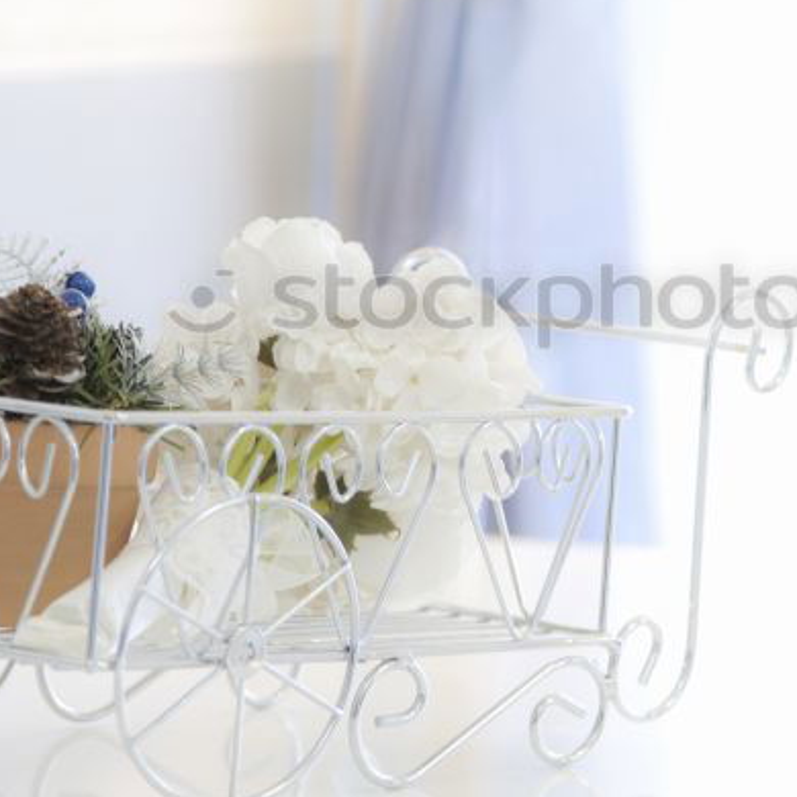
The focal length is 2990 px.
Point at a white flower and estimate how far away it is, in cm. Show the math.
Location: (295, 276)
Edges: (225, 270), (372, 280)
Apparent size = √((372 - 225)² + (280 - 270)²) = 147 px
True size ≈ 5.6 cm
Distance = focal length · true size / apparent size = 2990 · 5.6 / 147 = 113.9 cm
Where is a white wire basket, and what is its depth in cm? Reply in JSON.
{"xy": [227, 567], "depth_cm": 111.6}
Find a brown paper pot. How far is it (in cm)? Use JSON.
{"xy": [19, 516], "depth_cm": 110.5}
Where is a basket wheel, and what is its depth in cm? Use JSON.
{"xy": [236, 652], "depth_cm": 111.6}
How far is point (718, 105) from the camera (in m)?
2.074
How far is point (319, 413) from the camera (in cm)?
110.4
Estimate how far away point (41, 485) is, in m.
1.091
